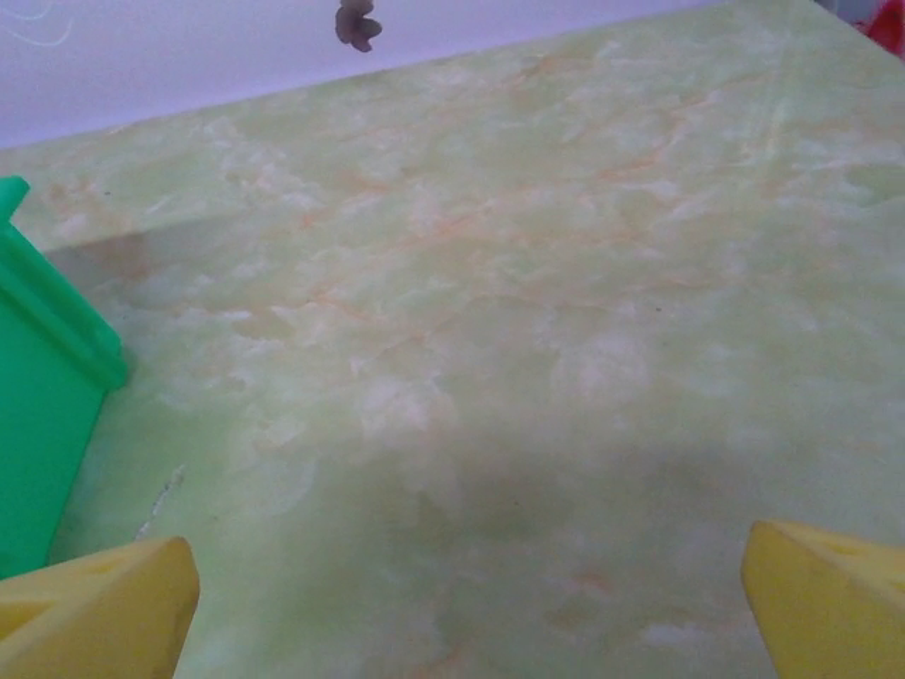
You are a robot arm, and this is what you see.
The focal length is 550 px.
What is the current distance between the fingertips and the green bin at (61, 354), in centimeters? Round it. Number only.
=> 18
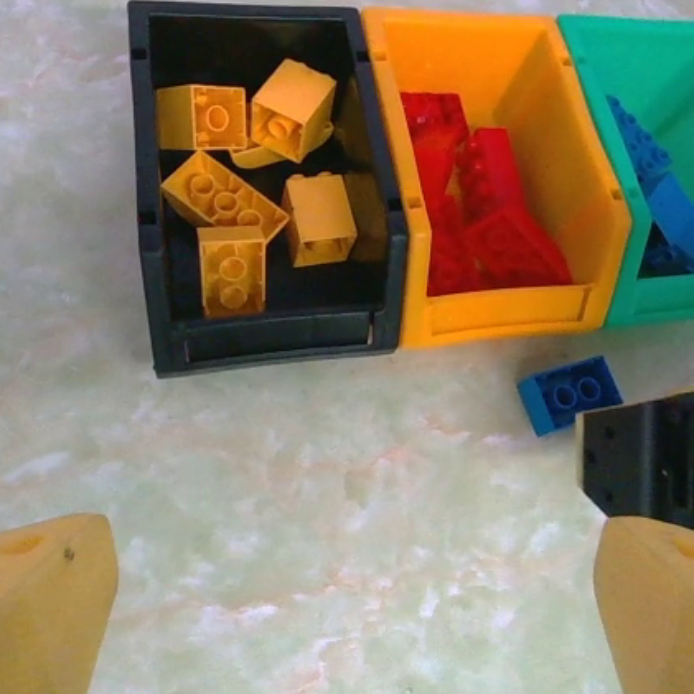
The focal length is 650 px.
What is the current distance between the fingertips and the orange bin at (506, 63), in centimeters? Round it. Number only.
=> 36
